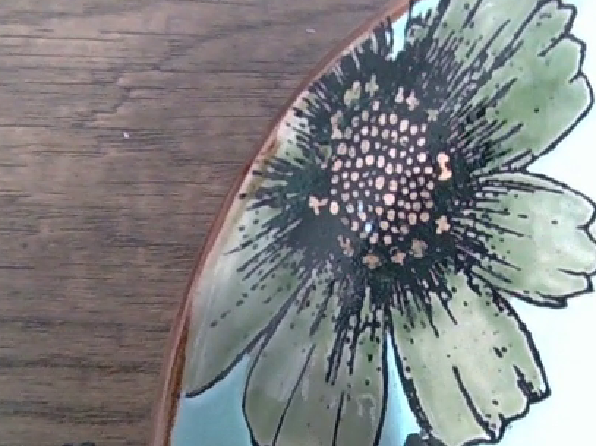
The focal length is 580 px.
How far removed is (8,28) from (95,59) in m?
0.020

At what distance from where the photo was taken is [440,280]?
107 mm

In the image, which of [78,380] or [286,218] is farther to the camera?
[78,380]

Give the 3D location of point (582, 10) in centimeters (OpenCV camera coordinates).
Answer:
(5.2, -3.9, 11.4)

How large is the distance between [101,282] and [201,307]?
46 millimetres

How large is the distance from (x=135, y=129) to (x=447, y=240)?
0.230ft

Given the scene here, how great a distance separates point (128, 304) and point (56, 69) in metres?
0.055

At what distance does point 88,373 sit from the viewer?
11.1cm

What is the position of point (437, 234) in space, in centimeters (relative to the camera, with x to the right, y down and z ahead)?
(2.5, 0.2, 10.8)

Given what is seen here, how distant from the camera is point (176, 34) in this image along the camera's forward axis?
0.135 meters

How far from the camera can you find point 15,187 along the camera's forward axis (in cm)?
11.6

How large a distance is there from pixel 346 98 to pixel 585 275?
6.2cm

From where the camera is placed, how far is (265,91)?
13.7cm

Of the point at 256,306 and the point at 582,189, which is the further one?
the point at 582,189

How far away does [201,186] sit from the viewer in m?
0.127

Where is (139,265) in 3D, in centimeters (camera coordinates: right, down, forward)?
(-3.4, 0.9, 11.9)

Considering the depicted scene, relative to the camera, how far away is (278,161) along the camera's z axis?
0.088 m

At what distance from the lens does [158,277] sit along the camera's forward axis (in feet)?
0.392

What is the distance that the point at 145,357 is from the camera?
0.114m
